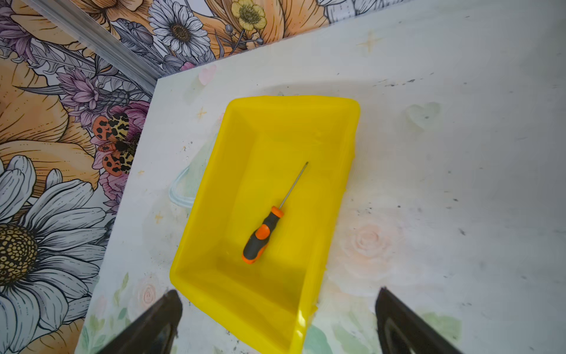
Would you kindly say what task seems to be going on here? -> The gripper seems to be either picking up a tool from a yellow container or has just placed it there.
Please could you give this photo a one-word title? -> Toolbox
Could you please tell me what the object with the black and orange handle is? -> It is a screwdriver with a thin metal shaft.
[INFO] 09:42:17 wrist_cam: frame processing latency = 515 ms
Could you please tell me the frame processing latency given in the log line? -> 515 ms
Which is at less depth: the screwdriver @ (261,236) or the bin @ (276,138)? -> The screwdriver
